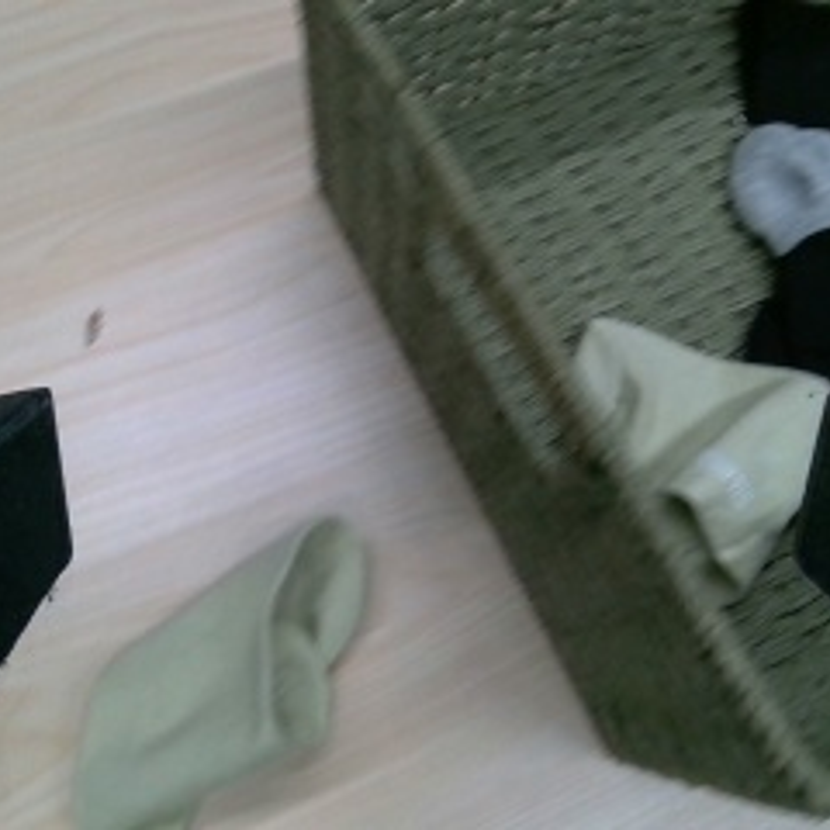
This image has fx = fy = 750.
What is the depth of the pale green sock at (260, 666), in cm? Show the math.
Real size ~ 11.6 cm
Opposite edges: (70, 793), (366, 596)
Size in the image = sqrt((366 - 70)**2 + (793 - 596)**2) = 356 px
Distance from the camera = focal length * real size / size in the image = 750 * 11.6 / 356 = 24.4 cm
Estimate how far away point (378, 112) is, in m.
0.22
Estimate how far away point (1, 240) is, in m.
0.31
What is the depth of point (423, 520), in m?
0.28
